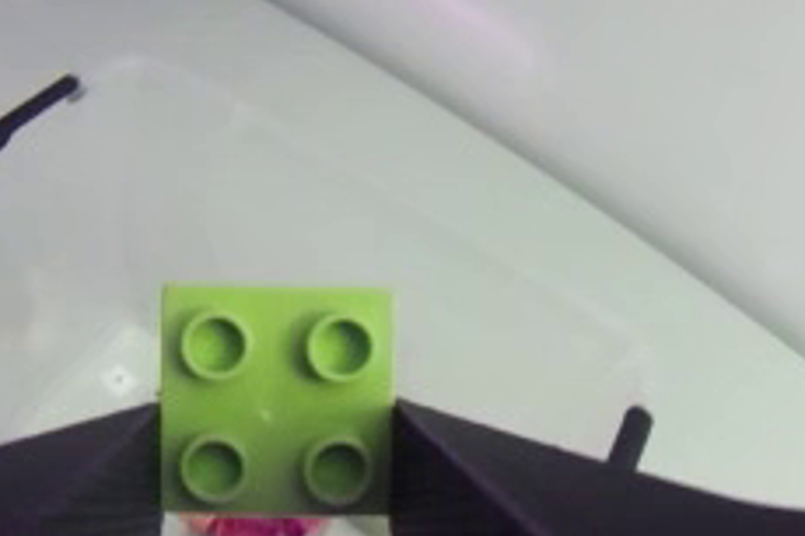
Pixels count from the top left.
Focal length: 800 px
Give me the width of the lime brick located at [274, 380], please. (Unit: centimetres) Maybe 3.0 cm.
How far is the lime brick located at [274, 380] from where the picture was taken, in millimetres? Its depth is about 101 mm.
